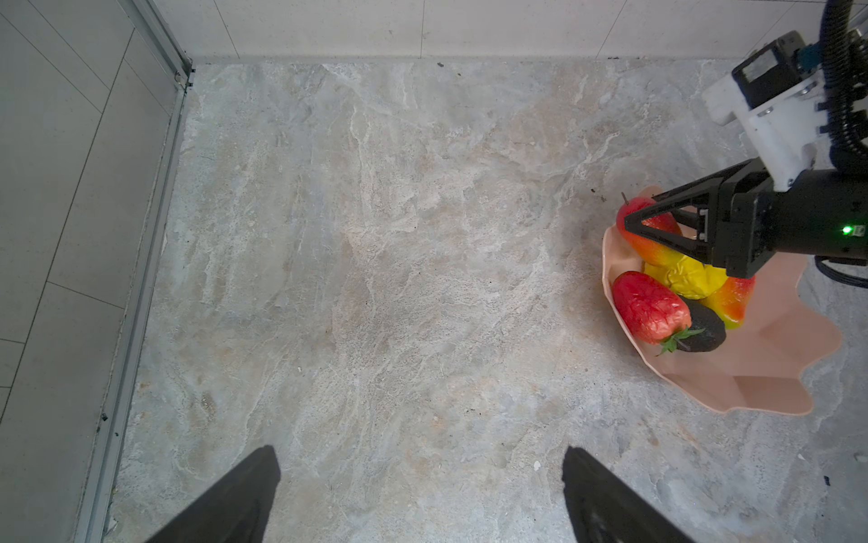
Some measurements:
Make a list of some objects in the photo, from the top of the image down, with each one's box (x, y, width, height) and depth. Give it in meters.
red strawberry: [616, 197, 68, 70]; 0.360 m
pink bowl: [602, 225, 240, 190]; 0.353 m
red strawberry: [612, 271, 92, 83]; 0.333 m
red strawberry: [698, 277, 57, 52]; 0.346 m
dark green avocado: [677, 297, 49, 55]; 0.330 m

